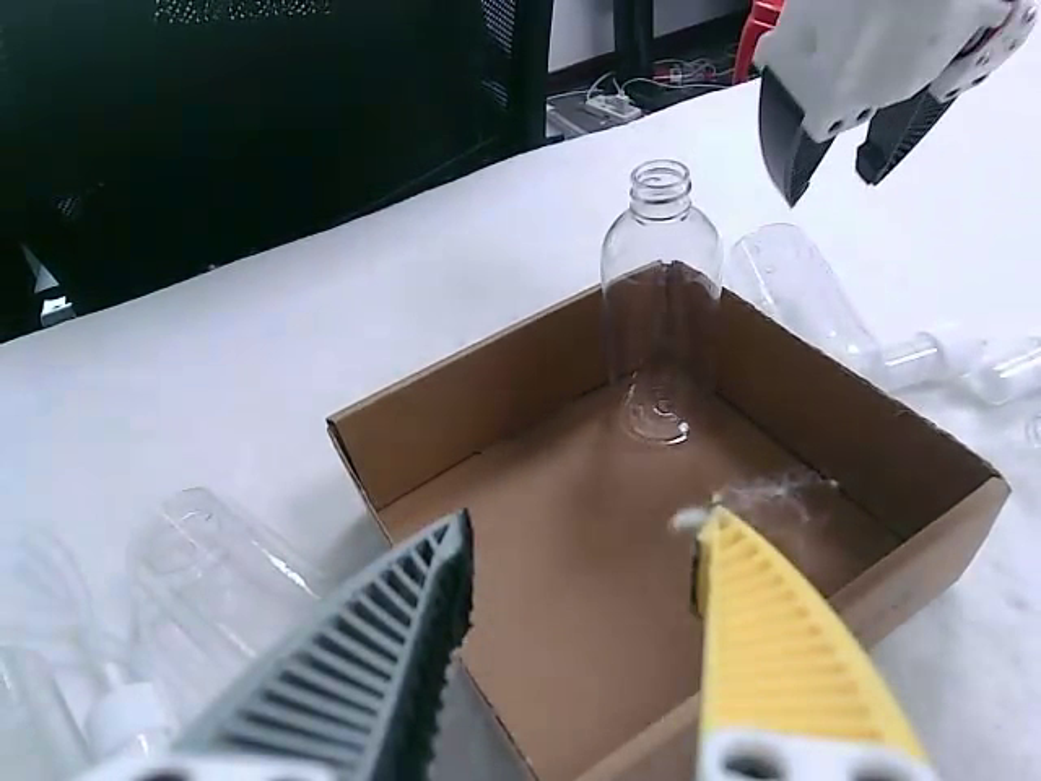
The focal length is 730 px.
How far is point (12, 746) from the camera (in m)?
0.246
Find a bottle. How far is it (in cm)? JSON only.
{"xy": [662, 256], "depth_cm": 24.9}
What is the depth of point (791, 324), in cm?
35.4
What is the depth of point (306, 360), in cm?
38.1
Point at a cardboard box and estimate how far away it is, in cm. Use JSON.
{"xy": [583, 643], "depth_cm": 24.8}
